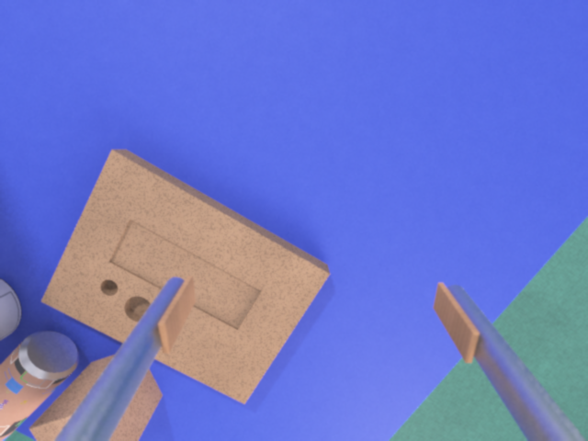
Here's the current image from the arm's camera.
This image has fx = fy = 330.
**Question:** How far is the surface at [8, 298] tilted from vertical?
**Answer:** 0 deg

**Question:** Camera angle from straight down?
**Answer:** 12 deg

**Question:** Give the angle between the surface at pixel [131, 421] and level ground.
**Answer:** 90 deg

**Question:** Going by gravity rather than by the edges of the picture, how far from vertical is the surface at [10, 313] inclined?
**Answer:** 0 deg

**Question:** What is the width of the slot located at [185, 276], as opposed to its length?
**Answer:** 5 centimetres

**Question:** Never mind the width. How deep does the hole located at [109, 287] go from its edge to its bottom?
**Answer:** 1 centimetre

